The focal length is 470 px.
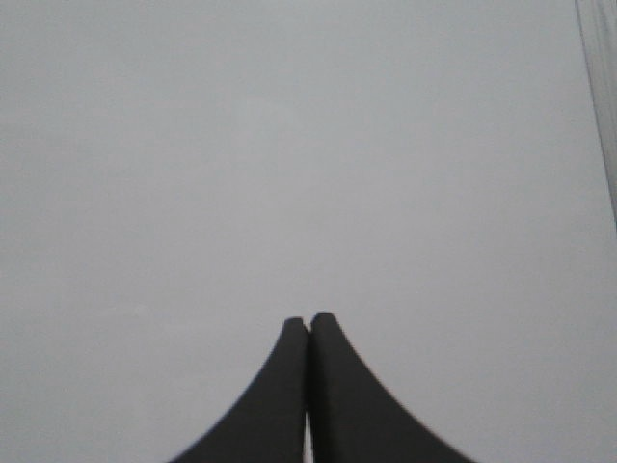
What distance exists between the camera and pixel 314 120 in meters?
0.34

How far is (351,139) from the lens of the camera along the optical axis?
0.34 meters

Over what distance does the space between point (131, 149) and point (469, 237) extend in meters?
0.24

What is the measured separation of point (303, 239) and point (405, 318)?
0.295 feet

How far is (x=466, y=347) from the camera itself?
330mm

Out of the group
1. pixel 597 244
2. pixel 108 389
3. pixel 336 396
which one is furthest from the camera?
pixel 597 244

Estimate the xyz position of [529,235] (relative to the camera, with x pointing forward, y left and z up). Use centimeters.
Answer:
(34.6, -15.8, -1.0)

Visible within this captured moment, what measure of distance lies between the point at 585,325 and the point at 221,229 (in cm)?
26.6

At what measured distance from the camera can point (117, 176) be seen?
31.8 centimetres

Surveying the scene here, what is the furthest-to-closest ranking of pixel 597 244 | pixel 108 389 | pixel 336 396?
pixel 597 244
pixel 108 389
pixel 336 396

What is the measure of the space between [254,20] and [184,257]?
17.9 cm

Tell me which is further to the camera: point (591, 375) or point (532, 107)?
point (532, 107)

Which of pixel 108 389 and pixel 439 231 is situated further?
pixel 439 231

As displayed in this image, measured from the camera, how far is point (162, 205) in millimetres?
317

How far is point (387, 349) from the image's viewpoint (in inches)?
12.80

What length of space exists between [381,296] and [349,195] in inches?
2.93

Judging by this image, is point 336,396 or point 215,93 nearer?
point 336,396

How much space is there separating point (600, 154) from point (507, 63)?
0.10 meters

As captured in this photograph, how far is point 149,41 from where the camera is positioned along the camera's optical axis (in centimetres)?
33.8

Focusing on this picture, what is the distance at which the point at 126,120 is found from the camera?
32.6 centimetres

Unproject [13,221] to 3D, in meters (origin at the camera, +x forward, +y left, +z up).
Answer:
(0.305, 0.191, 0.000)

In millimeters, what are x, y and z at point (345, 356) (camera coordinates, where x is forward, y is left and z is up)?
(92, -6, -26)

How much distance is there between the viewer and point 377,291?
32.9 cm
